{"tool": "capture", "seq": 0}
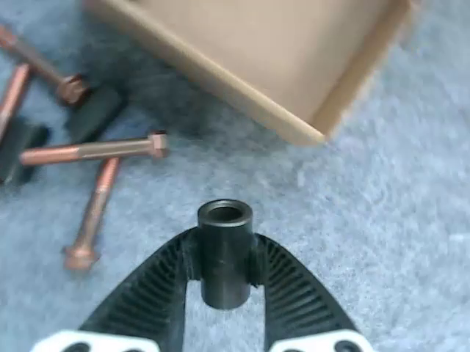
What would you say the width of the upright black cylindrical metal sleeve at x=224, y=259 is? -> about 0.7 in
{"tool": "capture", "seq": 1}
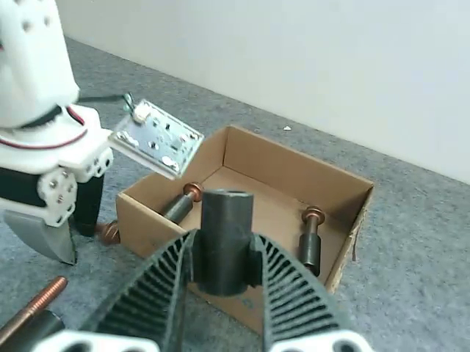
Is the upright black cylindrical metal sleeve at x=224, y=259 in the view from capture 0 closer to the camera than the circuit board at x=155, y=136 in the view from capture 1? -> yes
